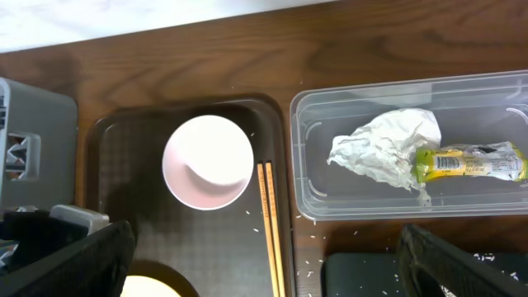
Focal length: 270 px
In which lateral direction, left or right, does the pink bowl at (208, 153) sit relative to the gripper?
Left for the pink bowl at (208, 153).

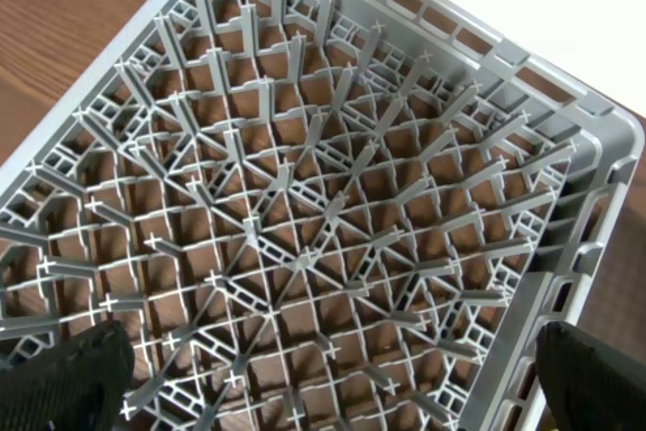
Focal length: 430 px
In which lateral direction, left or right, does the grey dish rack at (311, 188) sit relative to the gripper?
Left for the grey dish rack at (311, 188).

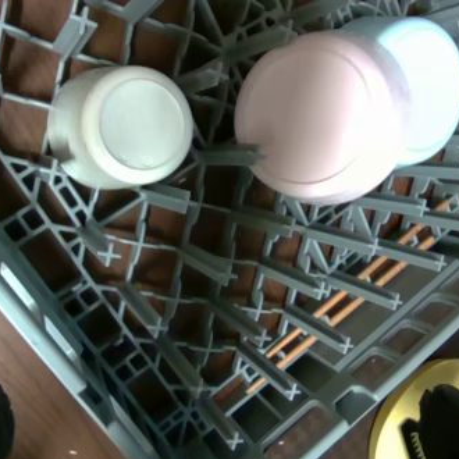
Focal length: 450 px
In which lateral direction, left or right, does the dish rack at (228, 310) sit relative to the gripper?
Right for the dish rack at (228, 310).

